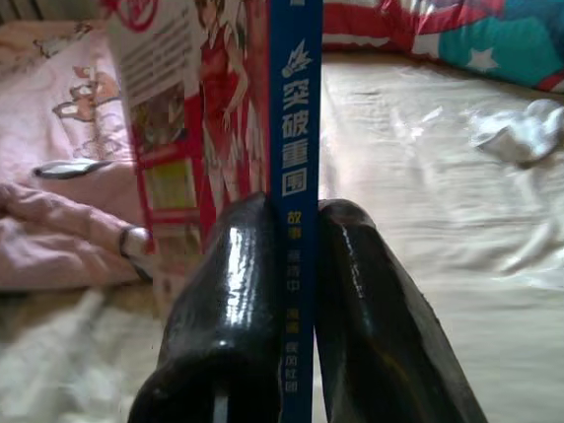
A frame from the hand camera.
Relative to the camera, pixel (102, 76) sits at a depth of 93.6 cm.
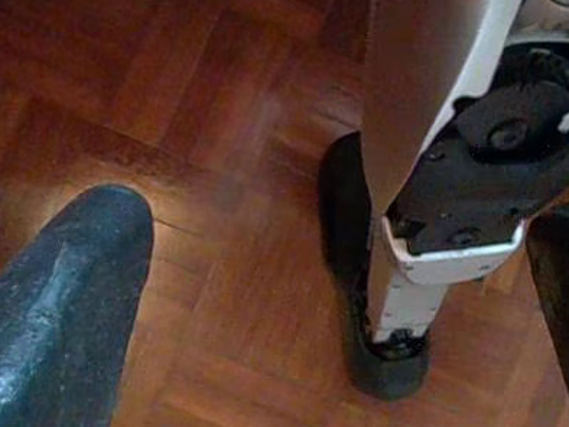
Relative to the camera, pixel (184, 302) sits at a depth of 49.4 cm.
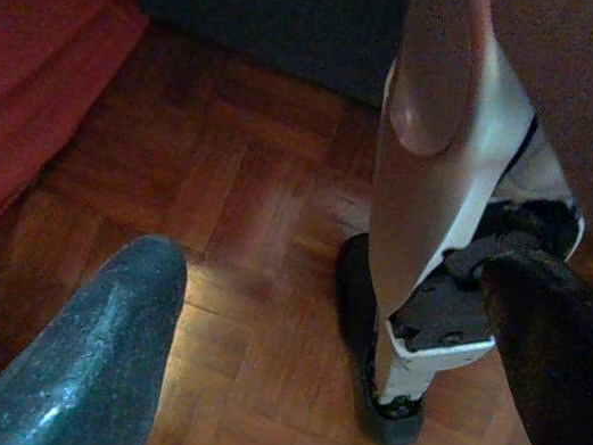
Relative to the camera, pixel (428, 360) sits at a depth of 25.6 cm.
